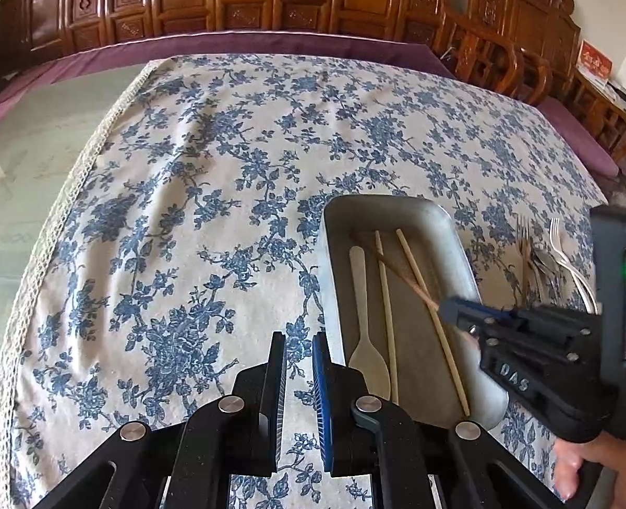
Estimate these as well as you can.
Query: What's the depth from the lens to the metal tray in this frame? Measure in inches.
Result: Around 10.5 inches.
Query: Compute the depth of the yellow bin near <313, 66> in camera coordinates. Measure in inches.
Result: There isn't a yellow bin in this view.
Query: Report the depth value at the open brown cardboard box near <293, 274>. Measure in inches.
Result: The camera can't see the open brown cardboard box from here.
